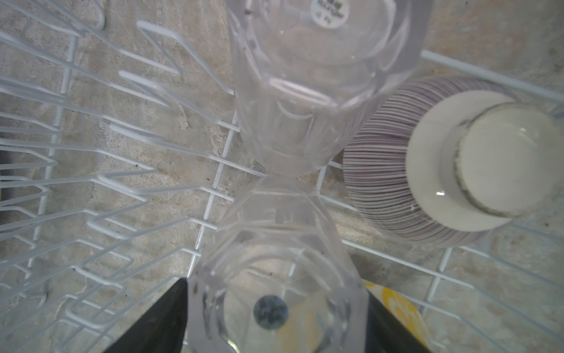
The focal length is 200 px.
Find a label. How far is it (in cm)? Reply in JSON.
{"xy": [333, 12], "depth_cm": 6.6}
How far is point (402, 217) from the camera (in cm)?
11.7
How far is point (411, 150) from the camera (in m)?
0.11
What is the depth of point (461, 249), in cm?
17.5
